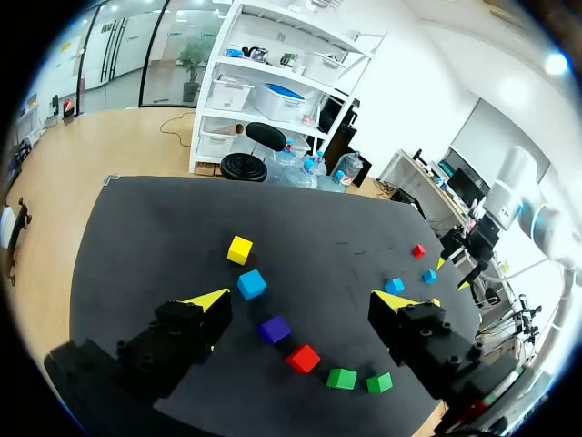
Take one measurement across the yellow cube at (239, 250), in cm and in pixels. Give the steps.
Physical span ≈ 3.9 cm
Edge pixels: (235, 261), (244, 238)
Span in the image = √((244 − 235)² + (261 − 238)²) = 25 px
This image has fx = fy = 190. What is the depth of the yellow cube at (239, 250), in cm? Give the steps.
Depth = focal length × physical span / span in the image = 190 × 3.9 / 25 = 29.6 cm
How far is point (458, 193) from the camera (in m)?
2.017
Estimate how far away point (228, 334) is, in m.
0.211
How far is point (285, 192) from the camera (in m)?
0.470
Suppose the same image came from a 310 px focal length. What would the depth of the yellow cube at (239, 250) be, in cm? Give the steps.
Depth = focal length × physical span / span in the image = 310 × 3.9 / 25 = 48.4 cm
